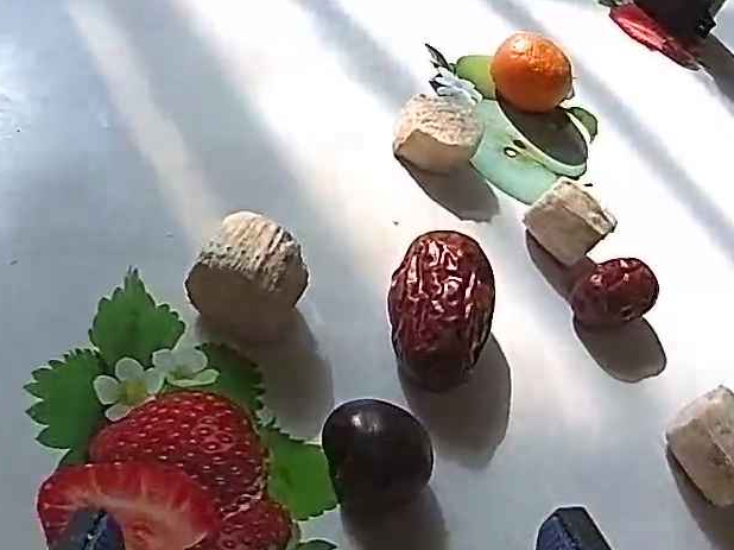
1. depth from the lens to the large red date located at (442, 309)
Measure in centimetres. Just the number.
18.1
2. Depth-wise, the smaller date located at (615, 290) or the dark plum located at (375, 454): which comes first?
dark plum
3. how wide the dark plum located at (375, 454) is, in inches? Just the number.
0.9
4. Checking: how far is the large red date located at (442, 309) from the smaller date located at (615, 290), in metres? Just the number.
0.066
